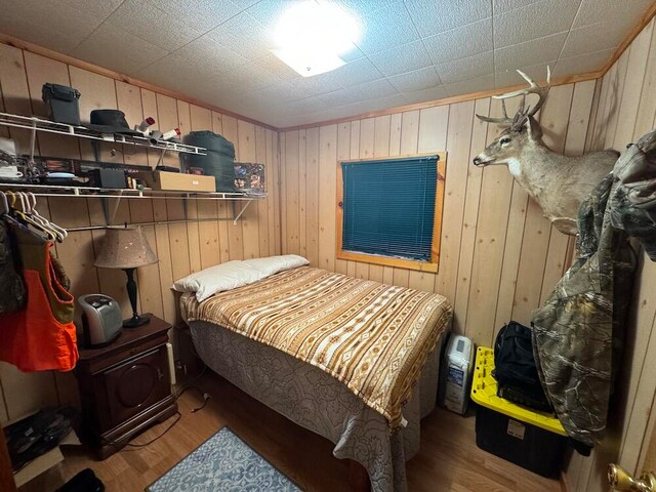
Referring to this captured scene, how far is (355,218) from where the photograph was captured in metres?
2.69

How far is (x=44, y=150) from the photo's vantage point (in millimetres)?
1541

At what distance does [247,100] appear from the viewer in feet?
7.28

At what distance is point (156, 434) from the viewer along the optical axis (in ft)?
5.79

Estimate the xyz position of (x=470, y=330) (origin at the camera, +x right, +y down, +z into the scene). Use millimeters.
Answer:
(1204, 712, 2215)

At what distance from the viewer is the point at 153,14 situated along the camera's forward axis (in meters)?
1.21

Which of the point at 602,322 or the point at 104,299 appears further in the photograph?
the point at 104,299

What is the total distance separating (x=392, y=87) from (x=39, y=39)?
2069mm

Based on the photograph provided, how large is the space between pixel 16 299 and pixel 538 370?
7.54 feet

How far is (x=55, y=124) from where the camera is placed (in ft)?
4.54

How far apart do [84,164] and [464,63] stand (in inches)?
96.1

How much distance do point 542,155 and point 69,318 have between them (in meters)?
2.70

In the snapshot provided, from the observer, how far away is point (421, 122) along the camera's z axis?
2.22 meters

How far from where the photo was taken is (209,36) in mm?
1355

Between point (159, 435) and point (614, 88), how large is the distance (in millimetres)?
3443

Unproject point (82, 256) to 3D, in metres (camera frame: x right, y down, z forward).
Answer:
(-1.61, 0.07, 1.72)

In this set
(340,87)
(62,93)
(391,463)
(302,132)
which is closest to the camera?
(391,463)

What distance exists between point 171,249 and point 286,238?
1332mm

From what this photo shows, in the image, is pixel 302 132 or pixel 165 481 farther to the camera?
pixel 302 132

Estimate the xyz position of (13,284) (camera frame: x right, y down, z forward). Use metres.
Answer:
(-1.32, 0.16, 1.11)

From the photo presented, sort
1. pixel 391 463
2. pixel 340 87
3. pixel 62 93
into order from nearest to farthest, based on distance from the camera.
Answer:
pixel 391 463 → pixel 62 93 → pixel 340 87

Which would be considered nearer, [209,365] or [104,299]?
[104,299]

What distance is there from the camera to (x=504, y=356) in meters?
1.63
